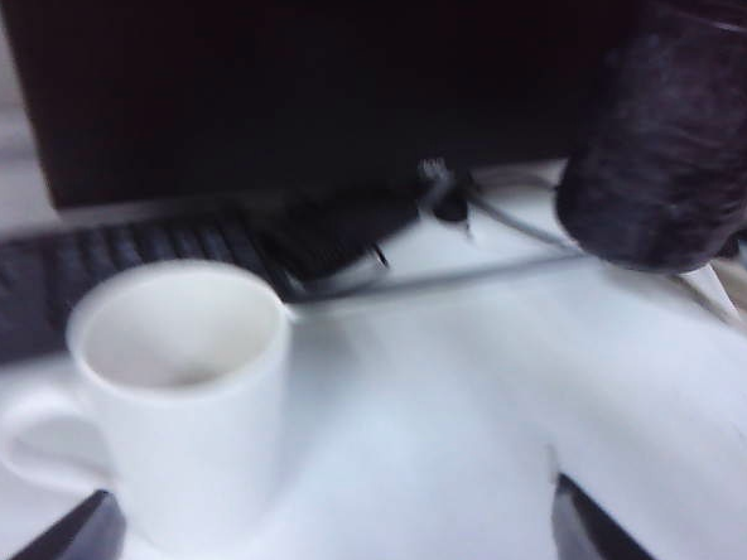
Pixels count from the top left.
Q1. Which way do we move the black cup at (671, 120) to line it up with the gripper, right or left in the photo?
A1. left

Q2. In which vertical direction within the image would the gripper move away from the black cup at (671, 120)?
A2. down

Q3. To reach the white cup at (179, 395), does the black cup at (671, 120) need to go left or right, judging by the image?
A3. left

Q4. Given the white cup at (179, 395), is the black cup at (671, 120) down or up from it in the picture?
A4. up

